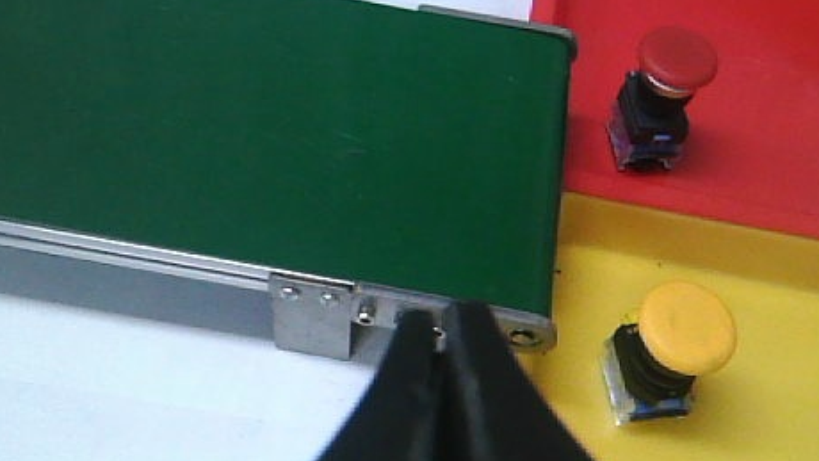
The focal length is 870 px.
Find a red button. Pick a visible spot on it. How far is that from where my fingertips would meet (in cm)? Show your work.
Where the fingertips would meet: at (464, 376), depth ≈ 11.7 cm
Red button: at (673, 54), depth ≈ 41.2 cm
Ahead = object depth − fingertip depth = 41.2 − 11.7 = 29.5 cm
Right of the fingertips ≈ 10.6 cm
Down from the fingertips ≈ -7.0 cm
Straight-line distance = √(ahead² + right² + down²) = √(29.5² + 10.6² + (-7.0)²) = 32.1 cm
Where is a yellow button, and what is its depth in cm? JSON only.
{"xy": [686, 326], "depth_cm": 33.6}
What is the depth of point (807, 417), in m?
0.395
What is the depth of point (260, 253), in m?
0.342
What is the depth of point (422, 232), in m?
0.355
